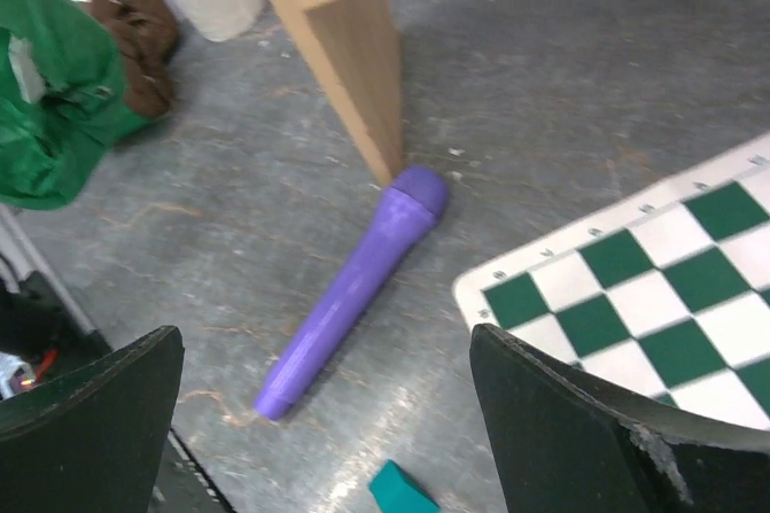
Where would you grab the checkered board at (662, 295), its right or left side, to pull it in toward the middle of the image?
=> left
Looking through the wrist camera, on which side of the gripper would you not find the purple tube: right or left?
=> left
